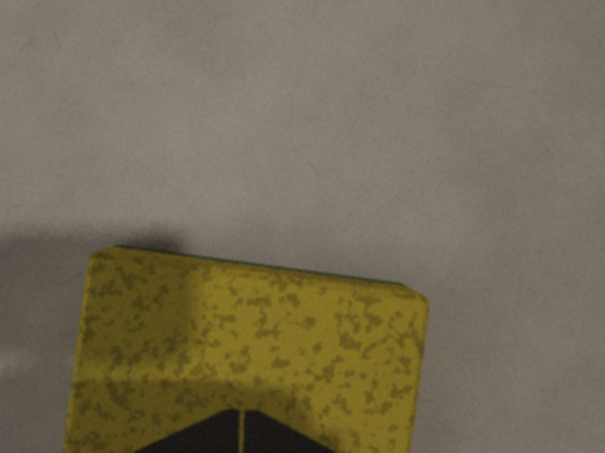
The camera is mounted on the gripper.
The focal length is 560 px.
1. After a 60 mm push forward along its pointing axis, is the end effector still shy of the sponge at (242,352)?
No.
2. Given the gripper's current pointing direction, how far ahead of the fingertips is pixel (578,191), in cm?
Around 6.8 cm.
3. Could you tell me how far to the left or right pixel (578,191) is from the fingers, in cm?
Right 11.5 cm.
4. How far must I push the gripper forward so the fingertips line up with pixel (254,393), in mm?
Around 43 mm.
